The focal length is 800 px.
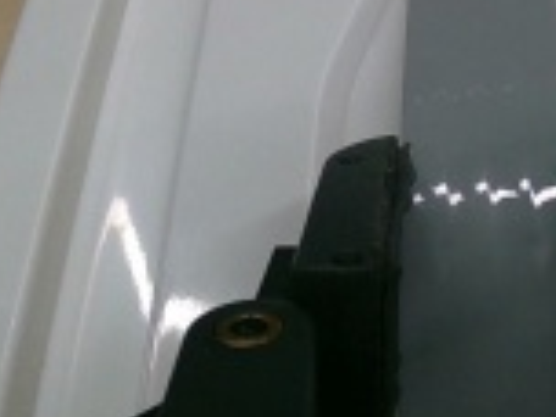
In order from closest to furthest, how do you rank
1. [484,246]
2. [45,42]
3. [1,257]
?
1. [484,246]
2. [1,257]
3. [45,42]

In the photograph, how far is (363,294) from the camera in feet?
0.24

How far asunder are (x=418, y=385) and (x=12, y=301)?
5.6 cm

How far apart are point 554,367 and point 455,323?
12 mm

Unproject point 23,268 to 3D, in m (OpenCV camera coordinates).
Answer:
(-0.033, 0.008, 0.116)

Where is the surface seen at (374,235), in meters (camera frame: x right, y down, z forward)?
(0.010, 0.003, 0.079)

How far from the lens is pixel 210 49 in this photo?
146 millimetres

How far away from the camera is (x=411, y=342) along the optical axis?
0.09m

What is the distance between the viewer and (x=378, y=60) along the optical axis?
131 mm

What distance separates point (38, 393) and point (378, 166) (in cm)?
5.5

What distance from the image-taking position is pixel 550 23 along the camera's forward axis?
4.27 inches

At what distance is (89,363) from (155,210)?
26 millimetres

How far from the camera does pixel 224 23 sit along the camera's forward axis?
0.485ft

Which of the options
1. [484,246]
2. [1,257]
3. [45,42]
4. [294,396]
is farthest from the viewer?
[45,42]

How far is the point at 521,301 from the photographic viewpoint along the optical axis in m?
0.09

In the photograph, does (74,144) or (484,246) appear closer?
(484,246)

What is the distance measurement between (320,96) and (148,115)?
0.03 meters

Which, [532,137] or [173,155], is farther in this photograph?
[173,155]

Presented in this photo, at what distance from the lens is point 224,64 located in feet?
0.47

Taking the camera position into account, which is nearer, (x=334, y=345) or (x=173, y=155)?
(x=334, y=345)

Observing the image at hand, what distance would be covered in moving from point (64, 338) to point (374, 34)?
0.07 m

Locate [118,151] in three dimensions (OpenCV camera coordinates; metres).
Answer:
(-0.025, -0.010, 0.138)

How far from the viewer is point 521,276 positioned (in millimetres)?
91
